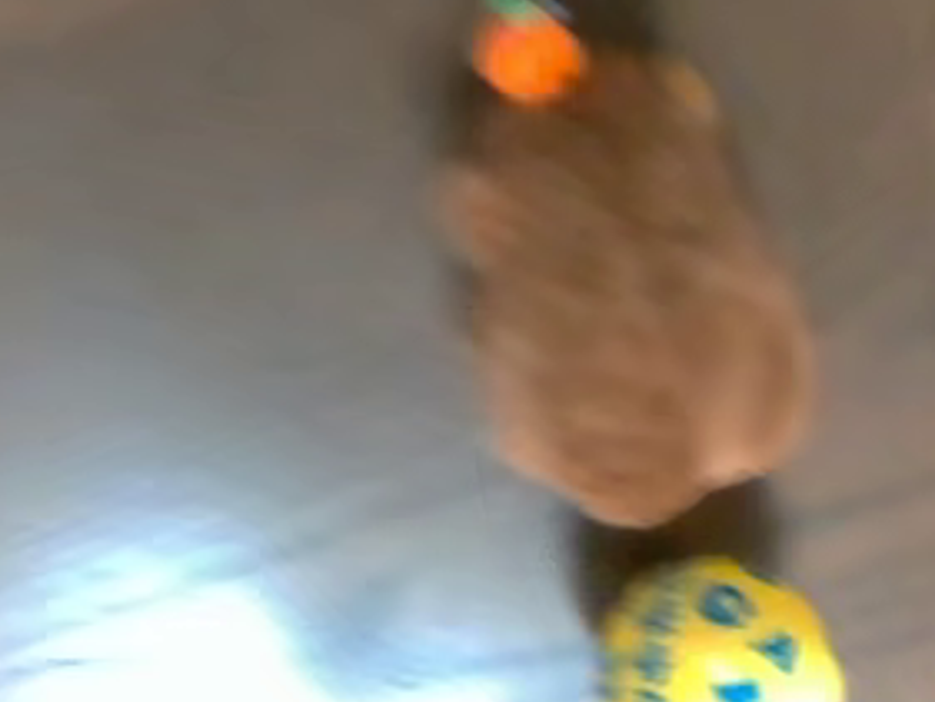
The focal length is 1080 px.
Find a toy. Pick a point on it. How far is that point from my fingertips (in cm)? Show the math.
Where the fingertips would meet: pixel (460, 658), depth ≈ 9.5 cm
Toy: pixel (720, 687), depth ≈ 27.5 cm
Ahead = object depth - fingertip depth = 27.5 - 9.5 = 18.0 cm
Right of the fingertips ≈ 6.6 cm
Down from the fingertips ≈ 7.4 cm
Distance = sqrt(ahead^2 + right^2 + down^2) = sqrt(18.0^2 + 6.6^2 + 7.4^2) = 20.6 cm
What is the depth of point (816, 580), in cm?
33.9
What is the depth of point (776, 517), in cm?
33.5
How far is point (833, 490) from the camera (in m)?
0.34
